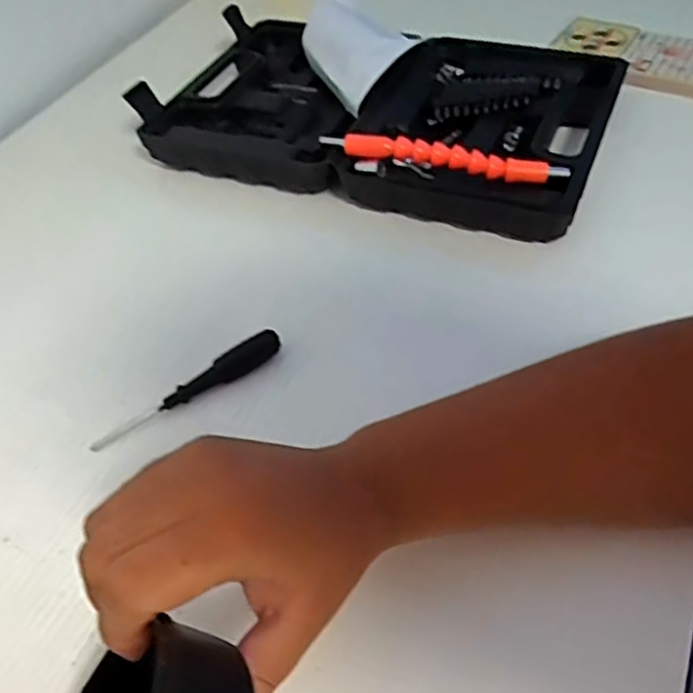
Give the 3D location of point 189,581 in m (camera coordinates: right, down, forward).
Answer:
(-0.047, 0.071, 0.196)

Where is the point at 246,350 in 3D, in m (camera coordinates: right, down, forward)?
(-0.058, 0.003, 0.385)

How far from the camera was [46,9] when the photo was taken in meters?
1.215

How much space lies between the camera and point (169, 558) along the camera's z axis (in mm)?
195

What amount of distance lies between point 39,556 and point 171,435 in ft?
0.283

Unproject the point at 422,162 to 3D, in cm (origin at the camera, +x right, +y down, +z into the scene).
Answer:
(5.2, -12.5, 45.2)

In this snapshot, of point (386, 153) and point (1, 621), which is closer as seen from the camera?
point (1, 621)

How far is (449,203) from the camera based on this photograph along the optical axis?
17.12 inches

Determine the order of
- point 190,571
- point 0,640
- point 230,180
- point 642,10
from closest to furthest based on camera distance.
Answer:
1. point 190,571
2. point 0,640
3. point 230,180
4. point 642,10

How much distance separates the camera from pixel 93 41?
4.123 feet

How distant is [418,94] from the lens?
536 mm

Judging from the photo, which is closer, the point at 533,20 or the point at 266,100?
the point at 266,100

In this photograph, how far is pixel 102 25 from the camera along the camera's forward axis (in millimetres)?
1231

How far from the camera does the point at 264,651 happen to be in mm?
213

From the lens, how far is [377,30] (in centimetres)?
54.3

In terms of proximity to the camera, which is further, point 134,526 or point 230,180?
point 230,180

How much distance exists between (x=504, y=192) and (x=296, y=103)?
0.217 meters

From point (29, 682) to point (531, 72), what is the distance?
1.736ft

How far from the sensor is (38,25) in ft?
4.047

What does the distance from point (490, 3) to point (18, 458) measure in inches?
32.84

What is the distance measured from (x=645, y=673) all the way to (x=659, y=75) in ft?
1.553

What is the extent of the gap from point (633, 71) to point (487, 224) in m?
0.241

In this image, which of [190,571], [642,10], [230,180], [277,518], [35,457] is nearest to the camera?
[190,571]
